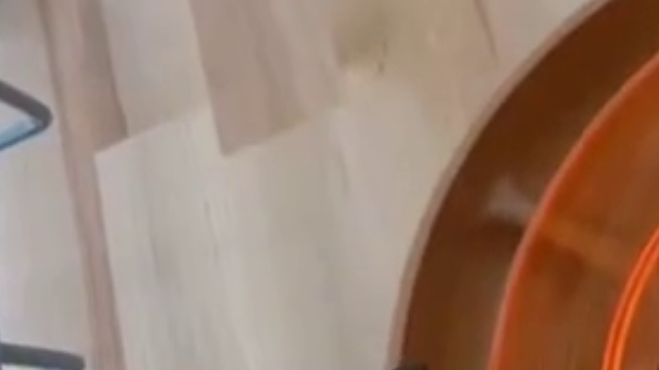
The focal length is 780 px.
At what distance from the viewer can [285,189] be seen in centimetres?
23.0

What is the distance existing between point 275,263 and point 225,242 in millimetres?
18

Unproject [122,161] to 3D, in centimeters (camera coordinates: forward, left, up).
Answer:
(26.0, 6.3, 0.7)

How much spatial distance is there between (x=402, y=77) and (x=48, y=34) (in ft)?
0.439

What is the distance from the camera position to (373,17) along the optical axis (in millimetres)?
236

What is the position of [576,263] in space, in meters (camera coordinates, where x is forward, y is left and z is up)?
(0.136, -0.045, -0.014)

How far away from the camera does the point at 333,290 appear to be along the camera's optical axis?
0.700ft

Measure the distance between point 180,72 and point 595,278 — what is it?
16.5cm

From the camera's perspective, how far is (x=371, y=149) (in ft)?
0.729

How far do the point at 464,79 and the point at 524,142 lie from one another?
0.075 metres

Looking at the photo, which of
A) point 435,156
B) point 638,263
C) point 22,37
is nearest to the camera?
point 638,263

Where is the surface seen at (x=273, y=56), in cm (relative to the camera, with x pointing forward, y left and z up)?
(24.7, 1.6, 3.9)

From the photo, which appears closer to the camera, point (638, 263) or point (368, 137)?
point (638, 263)

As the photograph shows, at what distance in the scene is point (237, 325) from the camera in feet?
0.731

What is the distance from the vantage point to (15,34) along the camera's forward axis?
29.8cm

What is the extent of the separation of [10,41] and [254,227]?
4.96 inches

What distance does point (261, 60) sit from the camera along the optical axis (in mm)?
249

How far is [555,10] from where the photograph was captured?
210 mm

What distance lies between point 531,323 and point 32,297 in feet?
0.583

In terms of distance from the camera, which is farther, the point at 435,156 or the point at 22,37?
the point at 22,37

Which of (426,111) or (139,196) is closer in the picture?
(426,111)

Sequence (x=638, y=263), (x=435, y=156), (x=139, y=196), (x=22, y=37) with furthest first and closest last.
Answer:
1. (x=22, y=37)
2. (x=139, y=196)
3. (x=435, y=156)
4. (x=638, y=263)

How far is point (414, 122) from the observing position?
8.60 inches
